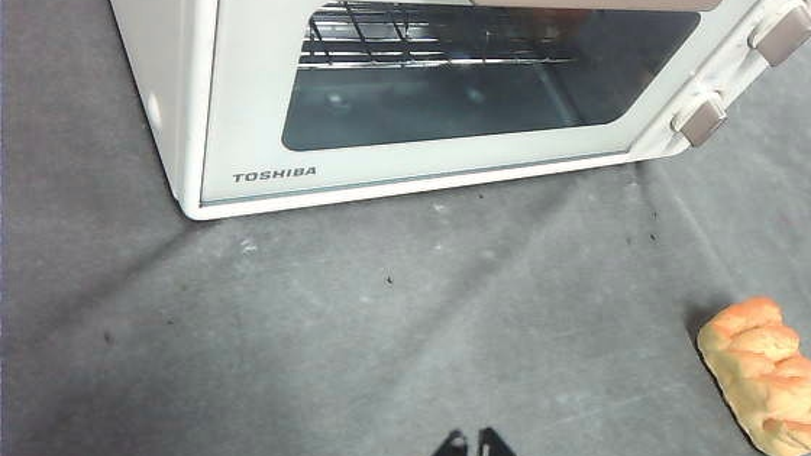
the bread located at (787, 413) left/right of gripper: right
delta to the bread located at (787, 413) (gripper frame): right: 19.5 cm, then down: 14.4 cm, then forward: 24.5 cm
